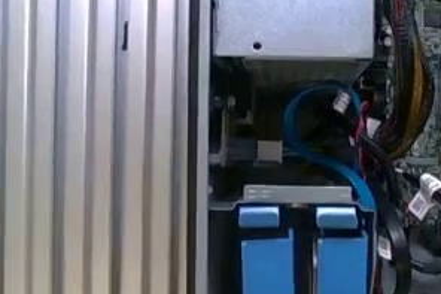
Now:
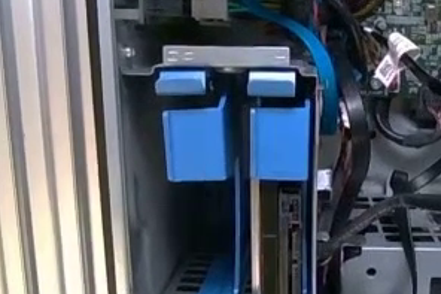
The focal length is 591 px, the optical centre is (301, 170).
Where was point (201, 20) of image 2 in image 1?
[257, 162]
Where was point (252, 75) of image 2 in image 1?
[320, 210]
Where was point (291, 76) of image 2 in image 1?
[352, 211]
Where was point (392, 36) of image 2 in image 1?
[424, 176]
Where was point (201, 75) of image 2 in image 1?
[276, 210]
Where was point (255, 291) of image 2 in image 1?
out of view
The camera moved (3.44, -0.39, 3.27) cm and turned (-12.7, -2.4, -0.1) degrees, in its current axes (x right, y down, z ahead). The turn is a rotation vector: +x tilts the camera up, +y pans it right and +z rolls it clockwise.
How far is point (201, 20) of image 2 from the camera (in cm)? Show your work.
Match in image 1: (257, 162)
Lens distortion: small
Without the rotation = (257, 162) rotated by (12.7, 2.4, 0.1) degrees = (281, 28)
Parallax in x = 281 - 201 = 80 px
Pixels from centre = 281 - 301 = -20 px
Depth = (focal length * move right - pixels from centre * move ahead) / parallax = (591 * 3.44 - (-20) * 3.27) / 80 = (2033.04 - (-65.4)) / 80 = 2098.44 / 80 = 26.2 cm
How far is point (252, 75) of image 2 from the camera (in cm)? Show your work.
Match in image 1: (320, 210)
Lens distortion: small
Without the rotation = (320, 210) rotated by (12.7, 2.4, 0.1) degrees = (345, 78)
Parallax in x = 345 - 252 = 93 px
Pixels from centre = 345 - 301 = 44 px
Depth = (focal length * move right - pixels from centre * move ahead) / parallax = (591 * 3.44 - 44 * 3.27) / 93 = (2033.04 - 143.88) / 93 = 1889.16 / 93 = 20.3 cm
